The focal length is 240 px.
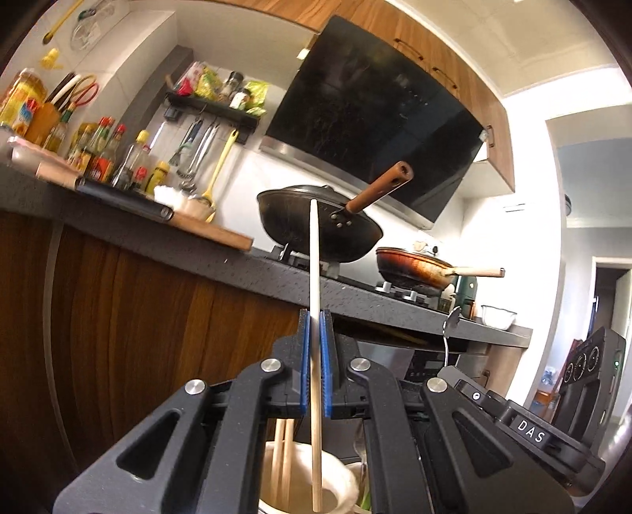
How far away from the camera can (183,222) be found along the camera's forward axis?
0.770 feet

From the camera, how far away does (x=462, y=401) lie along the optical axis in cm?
5.7

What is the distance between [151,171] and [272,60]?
622 millimetres

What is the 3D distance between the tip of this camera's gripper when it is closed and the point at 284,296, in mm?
190

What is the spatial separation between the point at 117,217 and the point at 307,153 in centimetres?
75.6

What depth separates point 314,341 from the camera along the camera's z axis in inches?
4.55

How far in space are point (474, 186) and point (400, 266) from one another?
34.01 inches

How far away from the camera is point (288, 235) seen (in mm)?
576

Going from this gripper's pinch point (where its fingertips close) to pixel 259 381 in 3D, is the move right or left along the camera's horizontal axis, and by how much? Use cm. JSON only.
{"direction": "left", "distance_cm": 1.7}

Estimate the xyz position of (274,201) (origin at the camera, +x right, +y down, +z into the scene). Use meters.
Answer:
(-0.089, -0.135, 0.553)

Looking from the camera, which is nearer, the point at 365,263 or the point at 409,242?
the point at 365,263

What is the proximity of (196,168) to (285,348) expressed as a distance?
853 millimetres

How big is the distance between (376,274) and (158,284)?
92.8 centimetres

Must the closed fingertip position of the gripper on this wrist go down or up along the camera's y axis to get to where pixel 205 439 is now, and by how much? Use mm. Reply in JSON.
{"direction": "down", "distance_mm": 19}

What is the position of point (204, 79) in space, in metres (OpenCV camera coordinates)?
(-0.399, -0.663, 0.649)

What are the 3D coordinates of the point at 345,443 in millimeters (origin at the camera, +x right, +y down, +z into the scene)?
(68, 383, 398)

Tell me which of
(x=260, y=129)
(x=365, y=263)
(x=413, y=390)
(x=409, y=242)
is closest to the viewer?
(x=413, y=390)

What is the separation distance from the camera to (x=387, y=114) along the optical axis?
2.624ft

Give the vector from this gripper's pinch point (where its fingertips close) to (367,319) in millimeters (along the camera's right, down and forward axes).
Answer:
(84, 58, 233)

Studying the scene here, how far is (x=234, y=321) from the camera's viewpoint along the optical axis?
0.319 meters

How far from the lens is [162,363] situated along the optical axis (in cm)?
28.0

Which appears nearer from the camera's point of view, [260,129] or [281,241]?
[281,241]

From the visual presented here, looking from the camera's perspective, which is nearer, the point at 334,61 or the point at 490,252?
the point at 334,61

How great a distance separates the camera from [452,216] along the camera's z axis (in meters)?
1.278

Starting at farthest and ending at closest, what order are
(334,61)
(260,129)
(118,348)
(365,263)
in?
(365,263)
(260,129)
(334,61)
(118,348)

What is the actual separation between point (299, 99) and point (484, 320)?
3.801ft

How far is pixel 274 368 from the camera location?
77 mm
